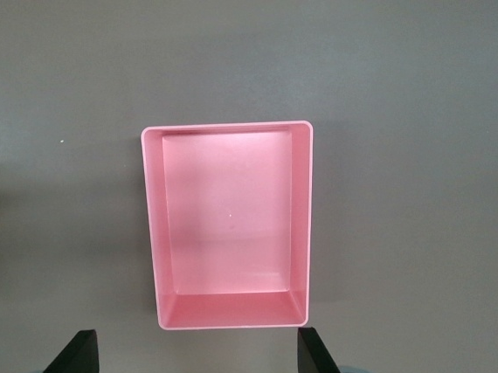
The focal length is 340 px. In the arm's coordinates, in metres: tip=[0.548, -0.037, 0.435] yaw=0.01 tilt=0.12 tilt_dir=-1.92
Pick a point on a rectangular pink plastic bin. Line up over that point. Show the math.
Rectangular pink plastic bin: pixel (229, 185)
Spot straight below the gripper: (222, 187)
Offset right in the image ≈ 0.012 m
Offset up in the image ≈ 0.004 m
Image right, in the arm's axes = (cos(yaw), sin(yaw)) = (cos(0.01), sin(0.01)) = (1.000, 0.010)
Image up, in the arm's axes = (-sin(yaw), cos(yaw)) = (-0.010, 1.000)
Move = offset right × image right + offset up × image up = 0.012 × (1.000, 0.010) + 0.004 × (-0.010, 1.000) = (0.012, 0.004) m
Goal = tip + move = (0.548, -0.037) + (0.012, 0.004) = (0.560, -0.033) m
Distance to move = √(0.012² + 0.004²) = 0.013 m
Lined up before moving (within 0.02 m)? 0.013 < 0.02, so yes
